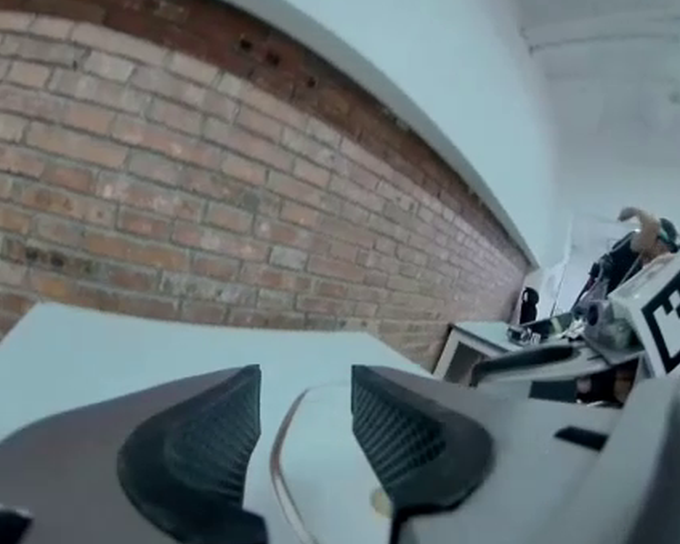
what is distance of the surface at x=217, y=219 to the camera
approximately 50.2 cm
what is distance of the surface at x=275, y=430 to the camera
approximately 28.2 cm
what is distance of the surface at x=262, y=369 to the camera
approximately 40.2 cm
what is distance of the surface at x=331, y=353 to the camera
approximately 55.8 cm
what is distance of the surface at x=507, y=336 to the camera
approximately 133.6 cm
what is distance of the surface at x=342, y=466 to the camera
approximately 26.3 cm
